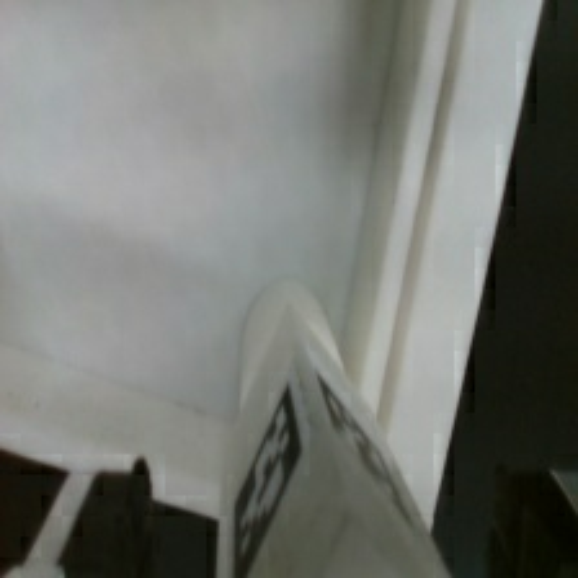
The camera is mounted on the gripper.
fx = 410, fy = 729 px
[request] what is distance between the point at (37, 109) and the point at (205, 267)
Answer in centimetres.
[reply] Roughly 5.9 centimetres
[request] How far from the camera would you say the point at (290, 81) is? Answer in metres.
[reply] Roughly 0.137 metres
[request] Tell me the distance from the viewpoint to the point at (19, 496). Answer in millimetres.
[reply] Roughly 151 millimetres
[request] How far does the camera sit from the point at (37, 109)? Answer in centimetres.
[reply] Roughly 13.0 centimetres
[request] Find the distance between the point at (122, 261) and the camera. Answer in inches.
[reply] Roughly 5.5 inches
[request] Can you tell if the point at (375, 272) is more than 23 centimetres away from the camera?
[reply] No
